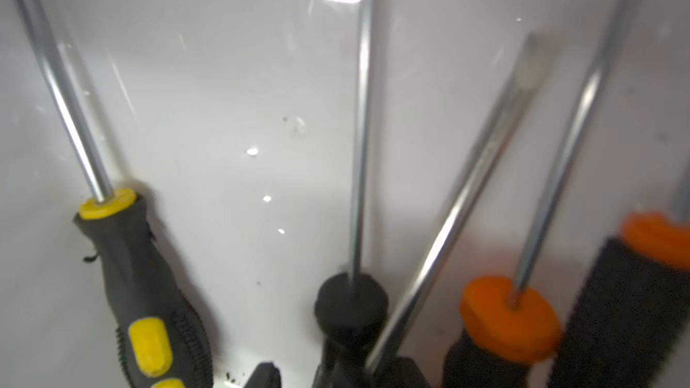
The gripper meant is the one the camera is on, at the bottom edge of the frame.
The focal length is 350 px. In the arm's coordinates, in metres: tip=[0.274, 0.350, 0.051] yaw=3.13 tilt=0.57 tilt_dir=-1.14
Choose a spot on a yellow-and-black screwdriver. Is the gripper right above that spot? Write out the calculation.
Yellow-and-black screwdriver: at (143, 308)
Where the gripper would land: (335, 381)
Error right in the picture ≈ -0.057 m
Error up in the picture ≈ 0.015 m
Picture right, in the arm's axes = (cos(yaw), sin(yaw)) = (cos(3.13), sin(3.13)) = (-1.000, 0.012)
Picture up, in the arm's axes = (-sin(yaw), cos(yaw)) = (-0.012, -1.000)
Move = error right * picture right + error up * picture up = -0.057 * (-1.000, 0.012) + 0.015 * (-0.012, -1.000) = (0.057, -0.016) m
New position = tip + move = (0.274, 0.350) + (0.057, -0.016) = (0.331, 0.334) m
Distance to move = sqrt(0.057^2 + (-0.016)^2) = 0.059 m
Lined up (within 0.02 m)? 0.059 >= 0.02, so no
